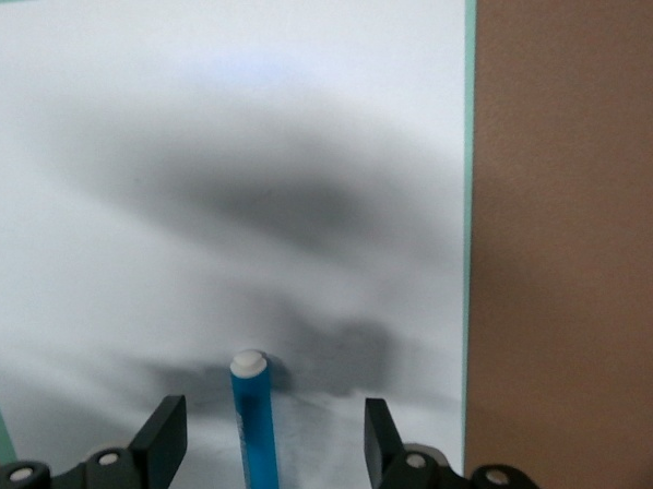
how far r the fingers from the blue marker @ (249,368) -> ~2.4 cm.
